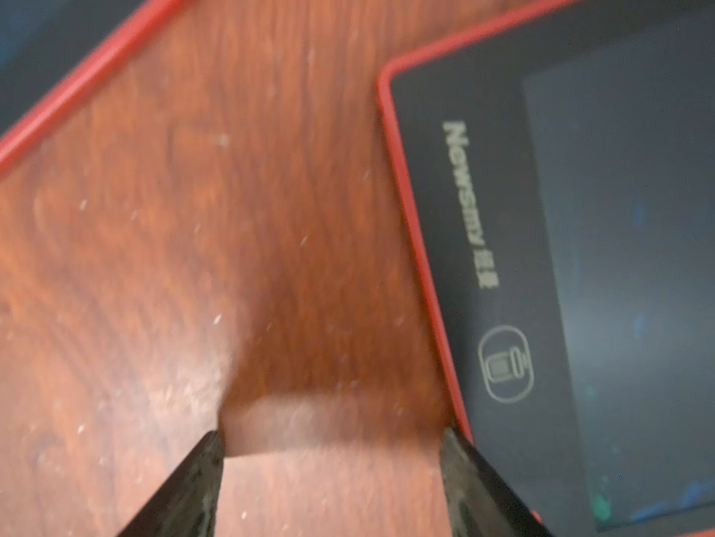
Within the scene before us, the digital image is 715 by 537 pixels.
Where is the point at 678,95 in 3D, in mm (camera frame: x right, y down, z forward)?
(72, -36, 78)

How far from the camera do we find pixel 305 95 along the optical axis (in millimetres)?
73

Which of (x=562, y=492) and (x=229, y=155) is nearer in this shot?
(x=229, y=155)

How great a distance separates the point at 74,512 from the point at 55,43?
0.411ft

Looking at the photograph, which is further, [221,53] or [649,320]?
[649,320]

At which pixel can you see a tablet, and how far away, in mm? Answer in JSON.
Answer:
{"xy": [641, 280], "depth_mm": 89}

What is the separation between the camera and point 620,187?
0.270 feet

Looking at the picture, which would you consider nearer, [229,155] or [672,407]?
[229,155]

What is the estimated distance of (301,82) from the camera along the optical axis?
7.3cm

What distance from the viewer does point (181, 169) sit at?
7.6 cm

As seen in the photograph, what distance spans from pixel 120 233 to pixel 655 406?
15.1cm

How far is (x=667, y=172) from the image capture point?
0.270 ft

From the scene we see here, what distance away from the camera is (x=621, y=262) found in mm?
87

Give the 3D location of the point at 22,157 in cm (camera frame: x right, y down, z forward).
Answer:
(-8.0, -2.5, 7.2)

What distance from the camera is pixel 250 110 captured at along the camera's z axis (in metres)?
0.074

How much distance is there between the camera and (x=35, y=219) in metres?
0.076

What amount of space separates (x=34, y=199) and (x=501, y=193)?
11.4cm

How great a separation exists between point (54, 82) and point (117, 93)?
1.4 cm
